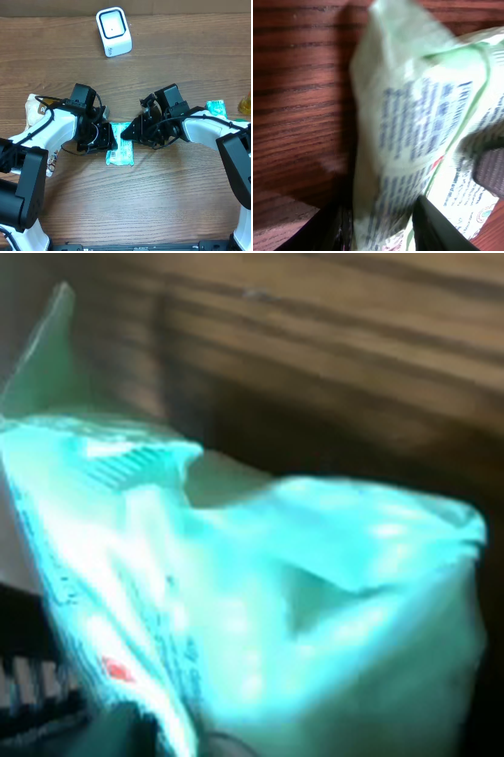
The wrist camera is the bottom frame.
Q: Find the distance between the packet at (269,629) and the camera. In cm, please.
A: 7.6 centimeters.
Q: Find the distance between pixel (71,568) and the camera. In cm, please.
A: 10.3 centimeters.
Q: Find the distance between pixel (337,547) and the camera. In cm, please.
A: 7.6 centimeters.
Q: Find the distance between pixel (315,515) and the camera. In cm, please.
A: 7.7 centimeters.
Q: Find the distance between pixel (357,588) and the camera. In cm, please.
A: 7.5 centimeters.
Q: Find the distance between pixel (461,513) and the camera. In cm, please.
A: 7.3 centimeters.
